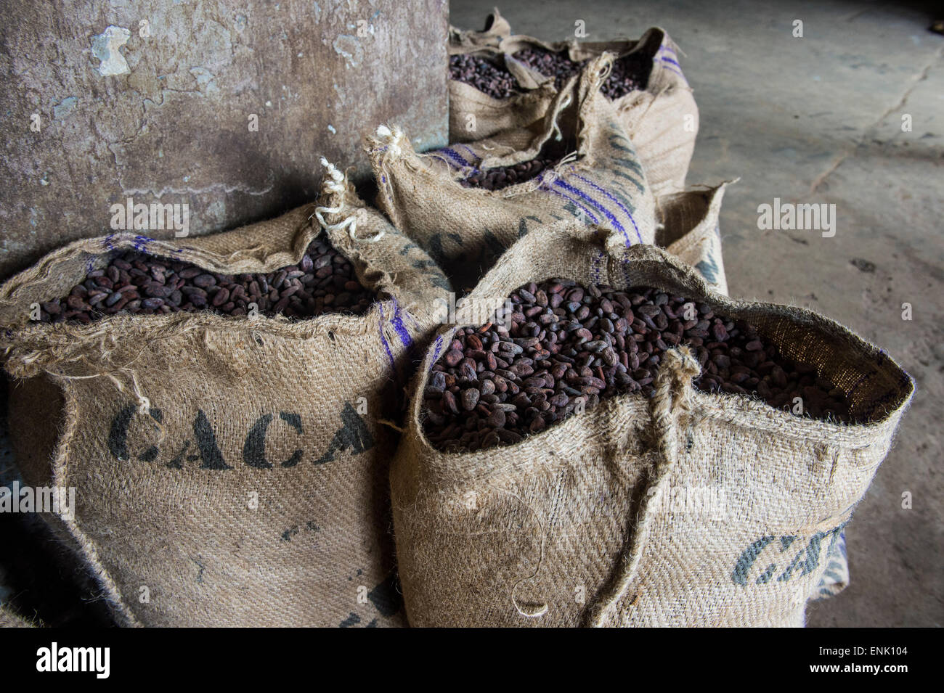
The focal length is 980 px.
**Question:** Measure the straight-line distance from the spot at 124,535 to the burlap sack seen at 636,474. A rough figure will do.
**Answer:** 0.6m

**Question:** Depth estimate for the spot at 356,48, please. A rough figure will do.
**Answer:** 1.6m

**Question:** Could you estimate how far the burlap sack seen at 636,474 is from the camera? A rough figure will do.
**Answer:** 1.1m

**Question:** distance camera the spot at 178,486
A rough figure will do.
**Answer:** 1.2m

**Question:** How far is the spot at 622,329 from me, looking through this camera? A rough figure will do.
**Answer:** 1.3m

